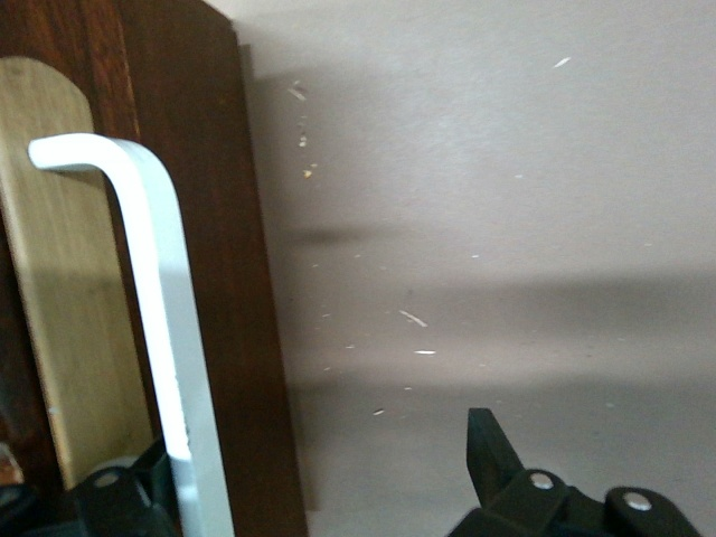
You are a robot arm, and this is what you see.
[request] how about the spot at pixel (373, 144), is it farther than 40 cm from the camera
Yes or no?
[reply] No
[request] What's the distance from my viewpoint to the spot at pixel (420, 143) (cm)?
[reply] 22.4 cm or so.
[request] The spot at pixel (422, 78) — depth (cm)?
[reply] The camera is 21.7 cm from the spot at pixel (422, 78).
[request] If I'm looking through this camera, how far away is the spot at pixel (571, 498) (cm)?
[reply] Roughly 10.1 cm from the viewpoint.
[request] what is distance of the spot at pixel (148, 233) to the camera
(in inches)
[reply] Somewhere near 4.4 in.
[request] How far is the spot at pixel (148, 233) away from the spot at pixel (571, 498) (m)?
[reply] I'd say 0.123 m.
